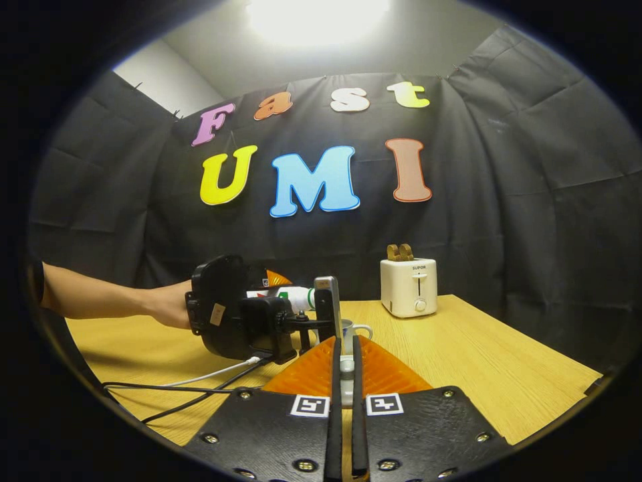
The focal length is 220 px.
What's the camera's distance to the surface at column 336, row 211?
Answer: Estimated at 79cm.
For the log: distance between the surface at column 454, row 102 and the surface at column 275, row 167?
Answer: I'd say 96cm.
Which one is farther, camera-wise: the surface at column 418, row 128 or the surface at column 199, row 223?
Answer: The surface at column 199, row 223 lies farther out.
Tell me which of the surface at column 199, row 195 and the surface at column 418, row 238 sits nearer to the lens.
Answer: The surface at column 418, row 238.
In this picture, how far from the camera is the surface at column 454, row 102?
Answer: Roughly 67cm.
